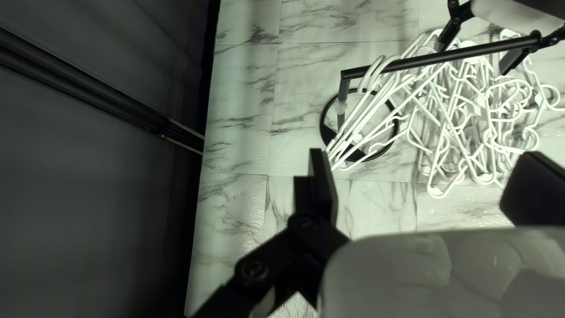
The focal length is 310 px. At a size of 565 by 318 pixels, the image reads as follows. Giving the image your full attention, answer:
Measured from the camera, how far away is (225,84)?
75.8 centimetres

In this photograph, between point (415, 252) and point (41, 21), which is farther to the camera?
point (41, 21)

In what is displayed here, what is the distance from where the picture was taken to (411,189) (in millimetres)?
643

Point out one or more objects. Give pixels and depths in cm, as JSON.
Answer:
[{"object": "black rack", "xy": [448, 57], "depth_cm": 33.4}]

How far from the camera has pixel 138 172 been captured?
2.292 feet

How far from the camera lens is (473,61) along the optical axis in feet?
2.118

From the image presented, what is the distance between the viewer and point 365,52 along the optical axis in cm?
70.9

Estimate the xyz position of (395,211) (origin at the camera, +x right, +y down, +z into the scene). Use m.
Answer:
(0.223, 0.087, 0.642)

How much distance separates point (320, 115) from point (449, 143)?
0.262m

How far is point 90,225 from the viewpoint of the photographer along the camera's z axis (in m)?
0.567

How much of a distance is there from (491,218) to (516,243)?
2.061 ft

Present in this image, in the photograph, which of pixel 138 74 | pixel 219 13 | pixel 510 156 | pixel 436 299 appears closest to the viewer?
pixel 436 299

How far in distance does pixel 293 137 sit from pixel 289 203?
0.145 m

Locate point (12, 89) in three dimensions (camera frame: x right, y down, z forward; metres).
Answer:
(-0.367, -0.106, 0.440)

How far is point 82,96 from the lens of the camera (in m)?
0.545

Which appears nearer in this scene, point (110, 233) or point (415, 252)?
point (415, 252)

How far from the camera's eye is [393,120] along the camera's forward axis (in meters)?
0.670

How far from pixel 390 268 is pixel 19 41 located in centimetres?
55.0
